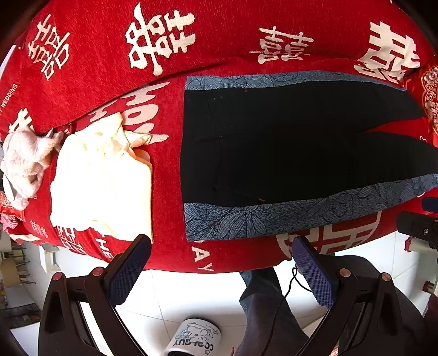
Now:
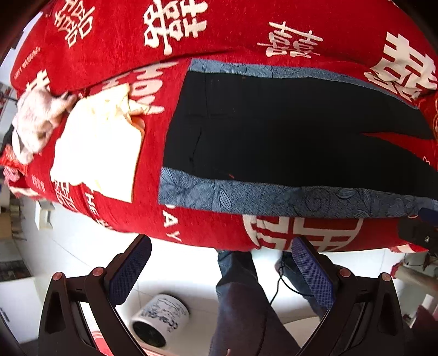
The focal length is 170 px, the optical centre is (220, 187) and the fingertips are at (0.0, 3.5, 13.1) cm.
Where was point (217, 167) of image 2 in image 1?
[244, 192]
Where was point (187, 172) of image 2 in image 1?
[214, 204]
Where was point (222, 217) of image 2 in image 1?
[256, 241]
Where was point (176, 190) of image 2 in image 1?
[205, 224]
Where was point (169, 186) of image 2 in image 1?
[196, 221]
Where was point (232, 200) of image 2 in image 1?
[266, 223]
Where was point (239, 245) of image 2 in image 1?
[273, 262]
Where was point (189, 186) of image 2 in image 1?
[218, 218]
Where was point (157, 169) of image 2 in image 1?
[177, 205]
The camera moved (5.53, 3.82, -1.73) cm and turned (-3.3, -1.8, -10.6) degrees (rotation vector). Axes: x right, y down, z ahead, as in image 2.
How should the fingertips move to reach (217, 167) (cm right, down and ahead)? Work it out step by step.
Same point in image 1: (244, 192)
Lens distortion: small
Corrected for the turn = (244, 192) rotated by (3.3, 1.8, 10.6) degrees = (249, 187)
Parallax in x = 249 - 217 = 32 px
Pixels from centre = 249 - 220 = 29 px
Depth = (focal length × move right - pixels from centre × move ahead) / parallax = (170 × 5.53 - 29 × (-1.73)) / 32 = (940.1 - (-50.17)) / 32 = 990.27 / 32 = 30.9 cm
Right of the camera = (x - centre x) × depth / focal length = (217 - 220) × 30.9 / 170 = -0.5 cm
Down from the camera = (y - centre y) × depth / focal length = (167 - 187) × 30.9 / 170 = -3.6 cm
Offset = (right, down, depth) - fingertips = (-0.5, -3.6, 30.9) - (0.0, 3.5, 13.1) = (-0.5, -7.1, 17.8) cm
Would the fingertips close on that exact spot? no
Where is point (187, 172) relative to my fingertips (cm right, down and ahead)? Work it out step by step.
Same point in image 1: (214, 204)
Lens distortion: small
Corrected for the turn = (214, 204) rotated by (3.3, 1.8, 10.6) degrees = (217, 193)
Parallax in x = 217 - 187 = 30 px
Pixels from centre = 217 - 220 = -3 px
Depth = (focal length × move right - pixels from centre × move ahead) / parallax = (170 × 5.53 - (-3) × (-1.73)) / 30 = (940.1 - 5.19) / 30 = 934.91 / 30 = 31.2 cm
Right of the camera = (x - centre x) × depth / focal length = (187 - 220) × 31.2 / 170 = -6.1 cm
Down from the camera = (y - centre y) × depth / focal length = (172 - 187) × 31.2 / 170 = -2.8 cm
Offset = (right, down, depth) - fingertips = (-6.1, -2.8, 31.2) - (0.0, 3.5, 13.1) = (-6.1, -6.3, 18.1) cm
Would the fingertips close on that exact spot? no
